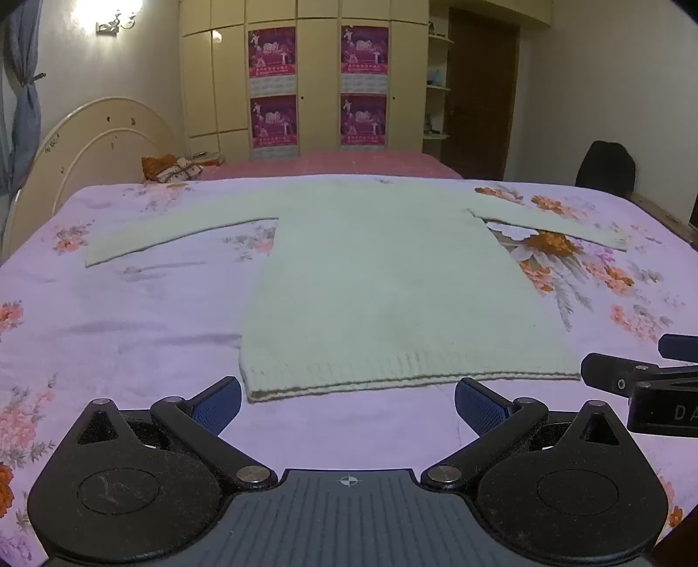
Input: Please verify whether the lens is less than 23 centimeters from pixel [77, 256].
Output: no
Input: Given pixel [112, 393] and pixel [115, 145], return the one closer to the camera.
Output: pixel [112, 393]
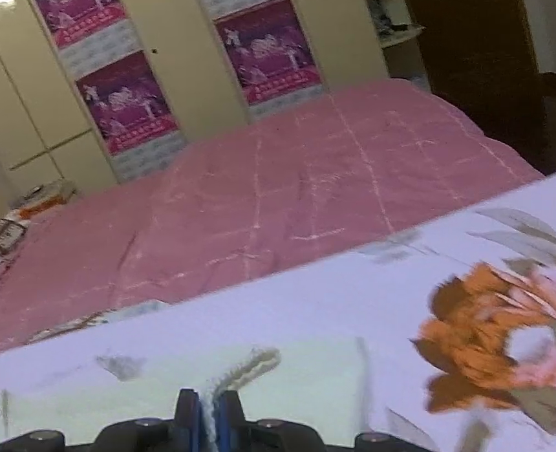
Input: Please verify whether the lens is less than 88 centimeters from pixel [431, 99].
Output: no
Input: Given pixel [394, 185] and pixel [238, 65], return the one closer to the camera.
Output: pixel [394, 185]
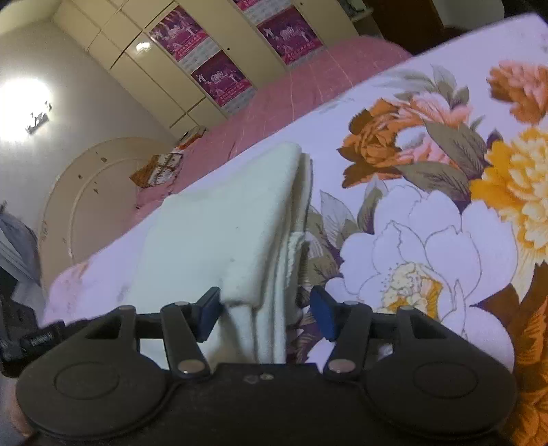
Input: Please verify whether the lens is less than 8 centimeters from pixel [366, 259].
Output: no
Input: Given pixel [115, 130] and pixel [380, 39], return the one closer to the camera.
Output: pixel [380, 39]
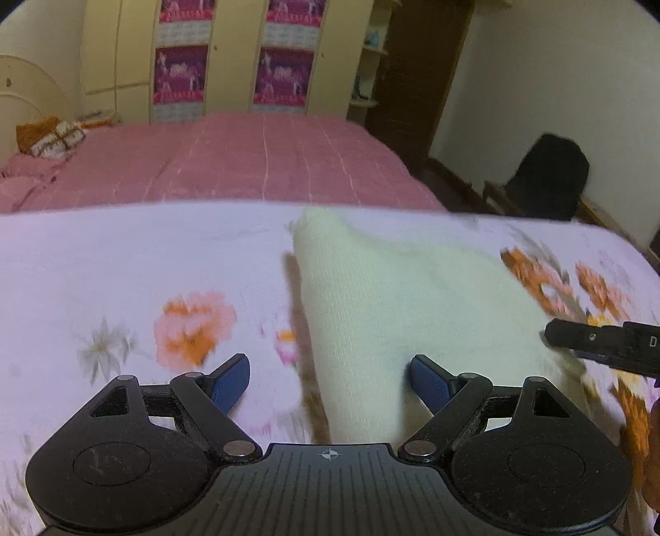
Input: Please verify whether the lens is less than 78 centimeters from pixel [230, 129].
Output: no
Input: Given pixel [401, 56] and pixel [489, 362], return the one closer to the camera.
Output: pixel [489, 362]
